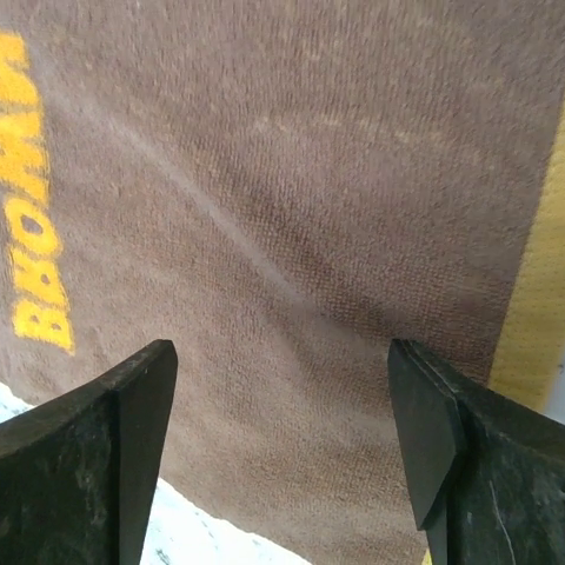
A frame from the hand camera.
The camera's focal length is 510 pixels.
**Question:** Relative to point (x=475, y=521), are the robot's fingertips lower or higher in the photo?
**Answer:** Higher.

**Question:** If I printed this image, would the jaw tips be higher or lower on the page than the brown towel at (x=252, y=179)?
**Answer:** Lower.

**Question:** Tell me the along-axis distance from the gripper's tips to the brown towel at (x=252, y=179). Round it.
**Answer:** Approx. 5 cm.

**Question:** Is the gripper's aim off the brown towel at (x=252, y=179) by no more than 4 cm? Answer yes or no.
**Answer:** yes

